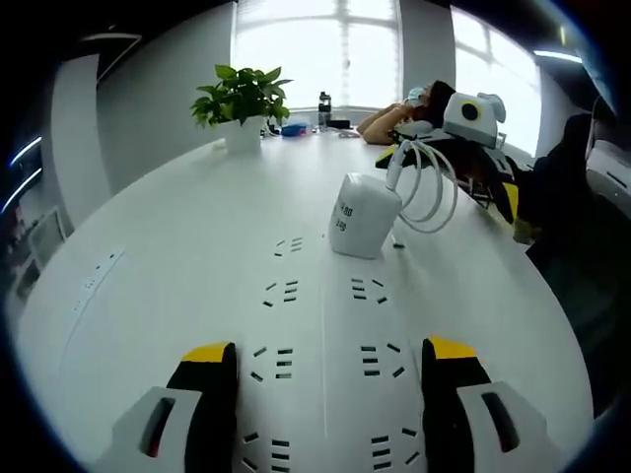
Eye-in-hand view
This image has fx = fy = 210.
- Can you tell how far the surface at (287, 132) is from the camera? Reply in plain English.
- It's 34.5 in away.
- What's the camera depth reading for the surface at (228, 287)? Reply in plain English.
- Looks like 6.3 in.
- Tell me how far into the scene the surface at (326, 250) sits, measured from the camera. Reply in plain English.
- Roughly 6.1 in.
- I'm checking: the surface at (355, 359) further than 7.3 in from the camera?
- no
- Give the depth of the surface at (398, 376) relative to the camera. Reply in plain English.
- That's 3.1 in.
